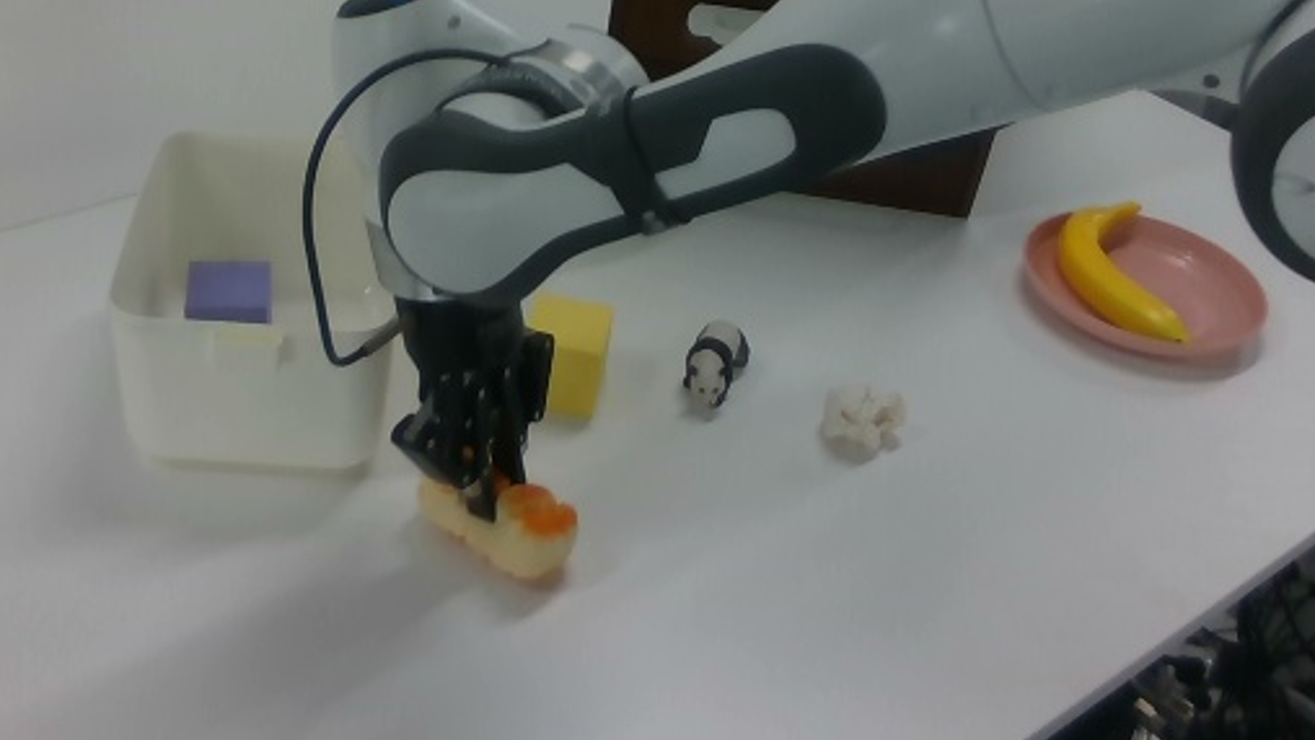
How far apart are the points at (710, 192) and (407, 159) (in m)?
0.148
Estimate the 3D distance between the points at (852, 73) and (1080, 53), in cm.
8.9
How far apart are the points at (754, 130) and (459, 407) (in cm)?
34.5
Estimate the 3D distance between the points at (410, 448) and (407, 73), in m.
0.240
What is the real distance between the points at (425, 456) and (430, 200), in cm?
24.6
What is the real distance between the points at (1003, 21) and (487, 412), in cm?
43.7
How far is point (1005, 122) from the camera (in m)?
0.672
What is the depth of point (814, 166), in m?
0.668
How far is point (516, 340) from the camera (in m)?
0.935
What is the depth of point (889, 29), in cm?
65.0
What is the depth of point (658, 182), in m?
0.693
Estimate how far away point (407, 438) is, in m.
0.932
